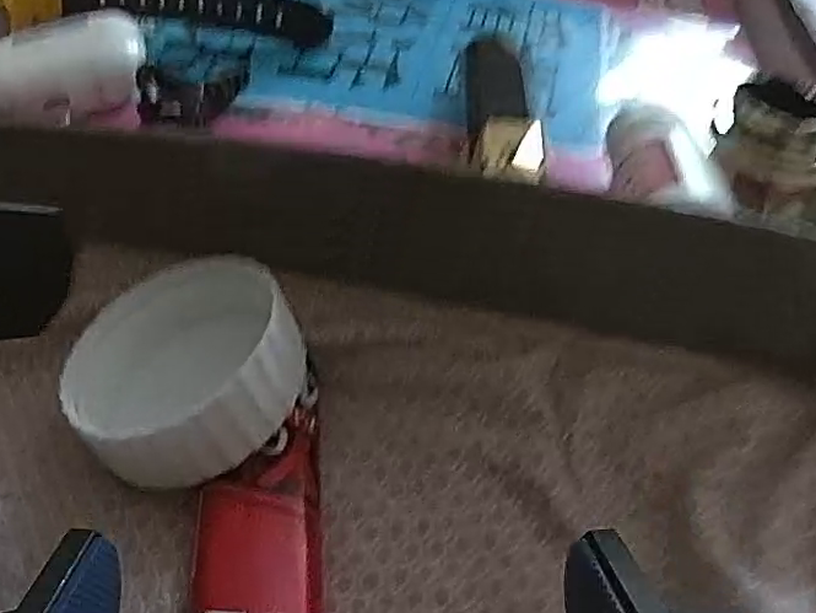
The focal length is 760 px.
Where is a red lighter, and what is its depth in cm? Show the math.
Position in the image: (259, 570)
Edges: (194, 538), (321, 540)
Size in pixels = √((321 − 194)² + (540 − 538)²) = 127 px
Real size ≈ 2.3 cm
Depth = focal length × real size ÷ size in pixels = 760 × 2.3 ÷ 127 = 13.8 cm
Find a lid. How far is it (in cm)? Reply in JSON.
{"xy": [185, 374], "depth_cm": 14.7}
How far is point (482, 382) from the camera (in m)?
0.163
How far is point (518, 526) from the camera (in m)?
0.143
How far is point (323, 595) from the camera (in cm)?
13.5
